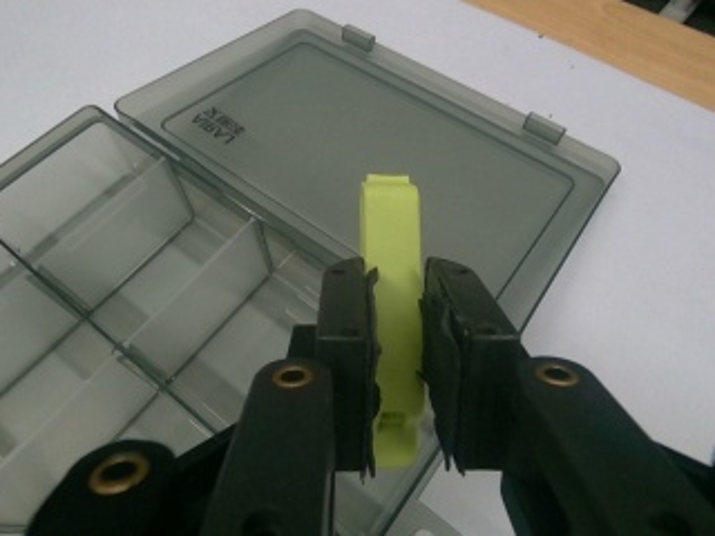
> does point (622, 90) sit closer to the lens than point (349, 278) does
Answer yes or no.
No
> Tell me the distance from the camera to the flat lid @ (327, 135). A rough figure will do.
It's 0.24 m away.
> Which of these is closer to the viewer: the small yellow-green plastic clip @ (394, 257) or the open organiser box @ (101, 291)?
Pretty sure it's the small yellow-green plastic clip.
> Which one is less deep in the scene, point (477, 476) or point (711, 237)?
Pretty sure it's point (477, 476).
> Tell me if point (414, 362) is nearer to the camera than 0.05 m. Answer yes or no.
No
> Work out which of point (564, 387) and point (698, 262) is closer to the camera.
Point (564, 387).
